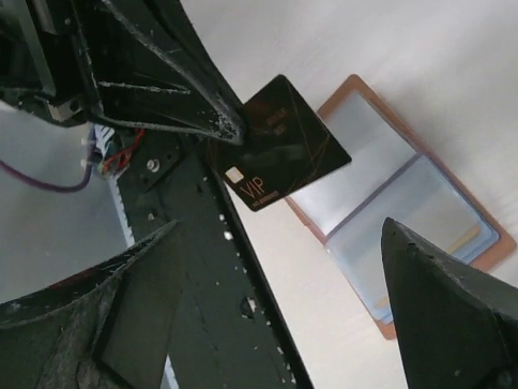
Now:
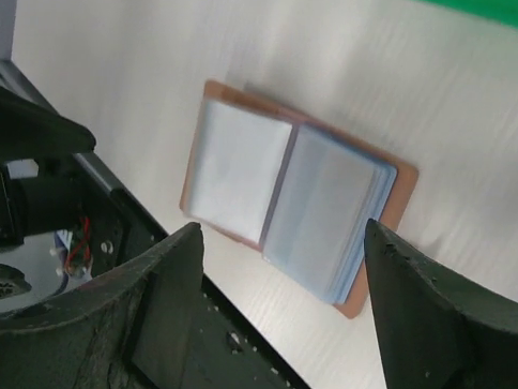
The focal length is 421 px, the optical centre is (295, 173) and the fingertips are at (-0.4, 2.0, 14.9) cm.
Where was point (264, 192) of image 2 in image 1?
[357, 196]
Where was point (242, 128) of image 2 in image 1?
[370, 128]
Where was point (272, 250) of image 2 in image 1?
[339, 247]
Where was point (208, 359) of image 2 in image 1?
[213, 311]
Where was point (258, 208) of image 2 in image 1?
[345, 208]
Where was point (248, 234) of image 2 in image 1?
[321, 223]
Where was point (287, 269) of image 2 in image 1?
[346, 269]
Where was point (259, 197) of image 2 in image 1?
[351, 199]
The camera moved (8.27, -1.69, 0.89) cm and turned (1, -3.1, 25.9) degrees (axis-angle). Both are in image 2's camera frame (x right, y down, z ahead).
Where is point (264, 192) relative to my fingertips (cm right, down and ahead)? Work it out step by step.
Same point in image 1: (357, 196)
Lens distortion: small
With the camera's turn undone = (357, 196) rotated by (-1, 3.1, -25.9) degrees = (385, 169)
Shift in x = 385 - 264 = 121 px
Pixels from centre = 385 - 295 = 90 px
Depth = (focal length * move right - pixels from centre * move ahead) / shift = (421 * 8.27 - 90 * 0.89) / 121 = (3481.67 - 80.1) / 121 = 3401.57 / 121 = 28.1 cm
Right of the camera = (x - centre x) * depth / focal length = (264 - 295) * 28.1 / 421 = -2.1 cm
Down from the camera = (y - centre y) * depth / focal length = (192 - 173) * 28.1 / 421 = 1.3 cm
From the fingertips = (right, down, depth) - fingertips = (-2.1, 1.3, 28.1) - (-0.4, 2.0, 14.9) = (-1.7, -0.7, 13.2) cm
Would closing now pinch that exact spot? no
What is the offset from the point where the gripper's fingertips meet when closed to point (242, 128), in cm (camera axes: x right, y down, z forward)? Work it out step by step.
Same point in image 1: (370, 128)
Lens distortion: small
With the camera's turn undone = (370, 128) rotated by (-1, 3.1, -25.9) degrees = (367, 101)
Shift in x = 367 - 242 = 125 px
Pixels from centre = 367 - 295 = 72 px
Depth = (focal length * move right - pixels from centre * move ahead) / shift = (421 * 8.27 - 72 * 0.89) / 125 = (3481.67 - 64.08) / 125 = 3417.59 / 125 = 27.3 cm
Right of the camera = (x - centre x) * depth / focal length = (242 - 295) * 27.3 / 421 = -3.4 cm
Down from the camera = (y - centre y) * depth / focal length = (128 - 173) * 27.3 / 421 = -2.9 cm
From the fingertips = (right, down, depth) - fingertips = (-3.4, -2.9, 27.3) - (-0.4, 2.0, 14.9) = (-3.0, -4.9, 12.4) cm
Would closing now pinch that exact spot? no
